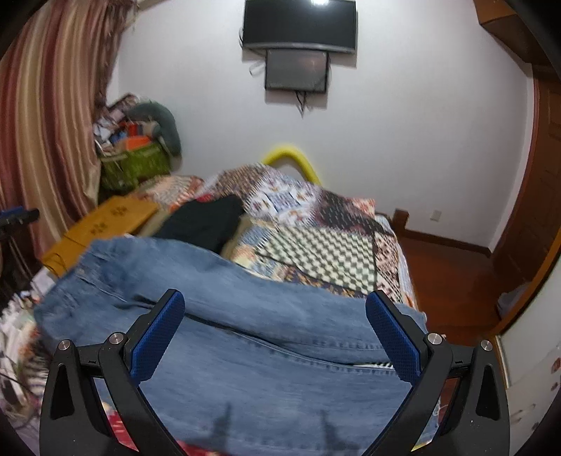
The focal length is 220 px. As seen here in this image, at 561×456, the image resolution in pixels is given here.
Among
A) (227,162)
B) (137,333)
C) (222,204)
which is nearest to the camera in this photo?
(137,333)

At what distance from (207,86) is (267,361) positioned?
163.9cm

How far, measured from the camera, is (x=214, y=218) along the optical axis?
491mm

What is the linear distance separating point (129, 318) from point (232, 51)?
1.591m

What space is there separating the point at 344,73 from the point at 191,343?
1.491 m

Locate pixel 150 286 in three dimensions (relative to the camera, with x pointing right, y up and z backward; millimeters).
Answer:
(-209, -89, -314)

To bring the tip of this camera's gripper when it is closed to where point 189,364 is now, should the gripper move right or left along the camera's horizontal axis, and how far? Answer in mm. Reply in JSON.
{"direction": "left", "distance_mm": 109}

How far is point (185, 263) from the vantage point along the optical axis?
0.367 m

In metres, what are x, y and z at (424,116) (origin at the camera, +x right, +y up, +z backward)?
(1.000, 0.778, -1.014)

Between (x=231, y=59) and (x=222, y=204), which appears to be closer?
(x=222, y=204)

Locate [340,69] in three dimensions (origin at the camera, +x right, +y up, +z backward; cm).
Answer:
(41.3, 102.5, -101.3)

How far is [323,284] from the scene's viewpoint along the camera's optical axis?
410 mm

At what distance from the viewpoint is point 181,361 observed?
0.224 m

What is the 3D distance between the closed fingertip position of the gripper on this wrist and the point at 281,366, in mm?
184

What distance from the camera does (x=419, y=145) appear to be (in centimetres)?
113.7

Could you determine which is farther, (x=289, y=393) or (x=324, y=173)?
(x=324, y=173)

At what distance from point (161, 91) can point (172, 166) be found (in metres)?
0.675

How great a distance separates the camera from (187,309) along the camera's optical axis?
29.6 centimetres

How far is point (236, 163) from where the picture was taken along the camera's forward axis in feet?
5.030

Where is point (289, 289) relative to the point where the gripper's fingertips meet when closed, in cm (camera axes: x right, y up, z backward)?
(2.4, -5.5, -21.0)

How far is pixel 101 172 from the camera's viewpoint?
127.0 centimetres

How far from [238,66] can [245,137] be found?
0.534 meters

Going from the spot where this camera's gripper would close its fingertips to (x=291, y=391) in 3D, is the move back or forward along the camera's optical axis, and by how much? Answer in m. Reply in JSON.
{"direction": "forward", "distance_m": 0.085}

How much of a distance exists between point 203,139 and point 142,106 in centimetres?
60.4

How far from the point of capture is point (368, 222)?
0.577 metres

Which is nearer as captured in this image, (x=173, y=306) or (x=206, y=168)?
(x=173, y=306)

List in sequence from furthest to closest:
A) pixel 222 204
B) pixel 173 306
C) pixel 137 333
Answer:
1. pixel 222 204
2. pixel 173 306
3. pixel 137 333
